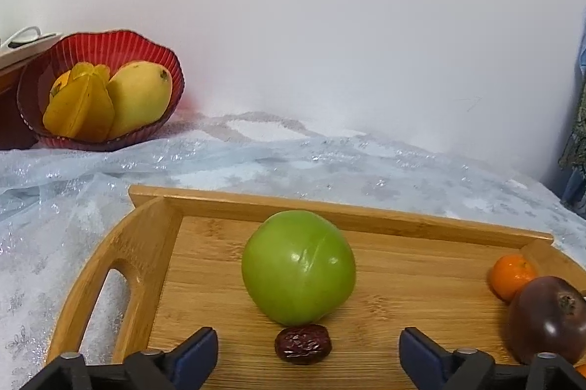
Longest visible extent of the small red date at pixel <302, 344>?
~2.9 cm.
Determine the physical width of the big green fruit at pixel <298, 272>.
~5.7 cm.
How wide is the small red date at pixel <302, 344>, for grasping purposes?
~2.0 cm.
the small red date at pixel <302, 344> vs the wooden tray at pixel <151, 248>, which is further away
The wooden tray.
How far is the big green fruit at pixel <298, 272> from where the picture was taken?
~17.4 cm.
